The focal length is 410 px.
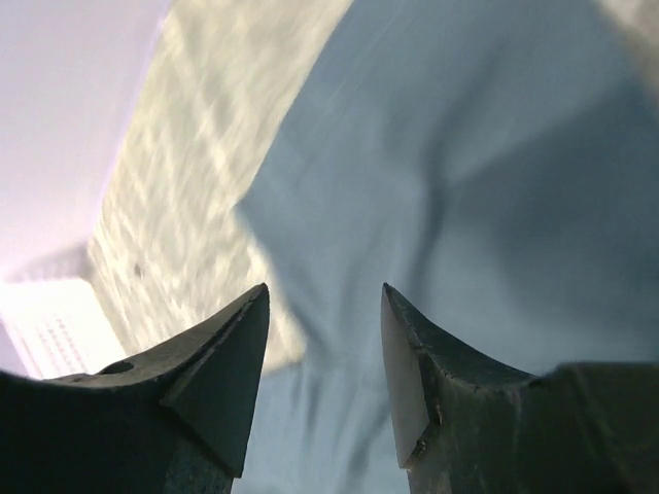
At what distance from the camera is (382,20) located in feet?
0.486

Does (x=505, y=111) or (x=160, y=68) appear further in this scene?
(x=160, y=68)

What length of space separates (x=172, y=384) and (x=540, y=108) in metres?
0.125

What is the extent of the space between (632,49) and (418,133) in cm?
6.9

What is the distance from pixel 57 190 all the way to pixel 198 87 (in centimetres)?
24.1

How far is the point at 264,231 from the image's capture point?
250 millimetres

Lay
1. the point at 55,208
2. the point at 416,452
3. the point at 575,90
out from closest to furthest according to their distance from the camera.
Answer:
1. the point at 416,452
2. the point at 575,90
3. the point at 55,208

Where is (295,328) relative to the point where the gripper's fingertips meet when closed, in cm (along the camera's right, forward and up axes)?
(-2.3, 11.8, -3.7)

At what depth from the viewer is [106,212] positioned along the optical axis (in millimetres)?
451

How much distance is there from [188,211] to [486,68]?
245mm

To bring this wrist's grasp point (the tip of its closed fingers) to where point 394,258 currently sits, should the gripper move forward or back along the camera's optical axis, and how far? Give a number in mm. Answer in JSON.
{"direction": "forward", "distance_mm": 37}

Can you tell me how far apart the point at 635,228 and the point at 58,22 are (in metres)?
0.286

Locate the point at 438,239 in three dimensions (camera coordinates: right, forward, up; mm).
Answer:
(41, 167, 2)

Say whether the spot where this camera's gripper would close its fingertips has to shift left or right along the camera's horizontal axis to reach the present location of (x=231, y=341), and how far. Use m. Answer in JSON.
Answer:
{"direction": "left", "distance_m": 0.021}

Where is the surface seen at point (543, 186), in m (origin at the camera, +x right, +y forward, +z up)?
(0.067, 0.132, 0.019)

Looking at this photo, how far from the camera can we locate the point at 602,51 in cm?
10.9

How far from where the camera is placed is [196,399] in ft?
0.247

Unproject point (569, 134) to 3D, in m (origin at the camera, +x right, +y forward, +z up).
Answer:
(0.070, 0.121, 0.034)

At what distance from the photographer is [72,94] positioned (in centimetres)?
27.6

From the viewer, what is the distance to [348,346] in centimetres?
23.5

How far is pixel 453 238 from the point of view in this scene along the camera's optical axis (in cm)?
16.1

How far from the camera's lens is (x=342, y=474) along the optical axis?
296 mm

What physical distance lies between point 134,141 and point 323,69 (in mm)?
227

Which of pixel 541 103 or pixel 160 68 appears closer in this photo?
pixel 541 103

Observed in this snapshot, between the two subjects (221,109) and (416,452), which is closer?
(416,452)

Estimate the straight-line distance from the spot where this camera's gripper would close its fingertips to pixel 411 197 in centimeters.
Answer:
5.6

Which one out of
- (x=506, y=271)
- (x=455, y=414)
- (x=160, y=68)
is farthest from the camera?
(x=160, y=68)
